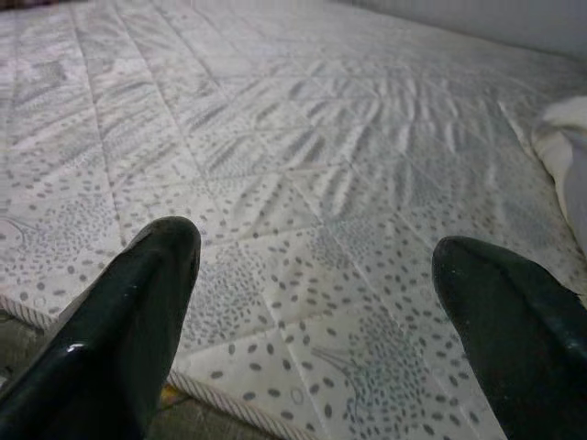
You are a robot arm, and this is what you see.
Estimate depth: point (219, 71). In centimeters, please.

The distance from the camera to point (219, 71) is 66.0 cm.

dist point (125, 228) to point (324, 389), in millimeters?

A straight line from point (125, 228) to point (324, 389) would be 226 mm long.

